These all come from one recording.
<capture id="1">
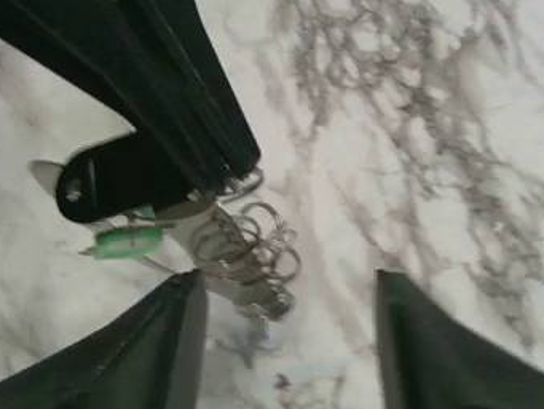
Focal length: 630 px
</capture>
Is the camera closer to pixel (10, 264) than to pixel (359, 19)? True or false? True
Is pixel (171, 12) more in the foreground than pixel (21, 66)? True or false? True
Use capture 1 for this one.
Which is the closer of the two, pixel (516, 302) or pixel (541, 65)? Pixel (516, 302)
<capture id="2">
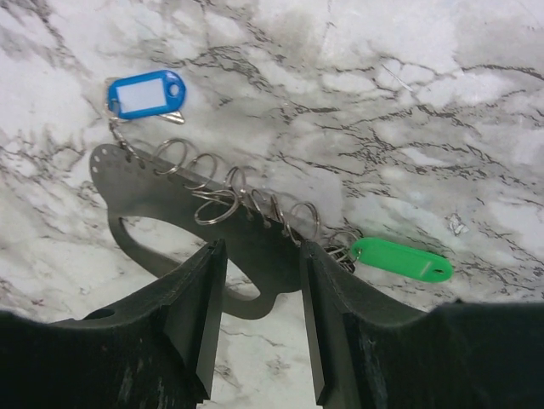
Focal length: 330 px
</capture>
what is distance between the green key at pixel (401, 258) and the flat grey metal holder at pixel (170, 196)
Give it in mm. 132 mm
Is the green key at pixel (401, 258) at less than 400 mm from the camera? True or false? True
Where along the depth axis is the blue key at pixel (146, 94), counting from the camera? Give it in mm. 184 mm
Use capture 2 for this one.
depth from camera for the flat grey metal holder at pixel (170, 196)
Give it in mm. 195 mm
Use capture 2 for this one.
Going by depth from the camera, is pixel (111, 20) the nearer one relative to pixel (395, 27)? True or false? False
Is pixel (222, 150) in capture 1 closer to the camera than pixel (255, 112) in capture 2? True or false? True
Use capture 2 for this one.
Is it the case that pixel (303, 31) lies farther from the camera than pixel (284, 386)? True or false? False
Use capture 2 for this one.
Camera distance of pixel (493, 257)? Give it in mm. 158 mm
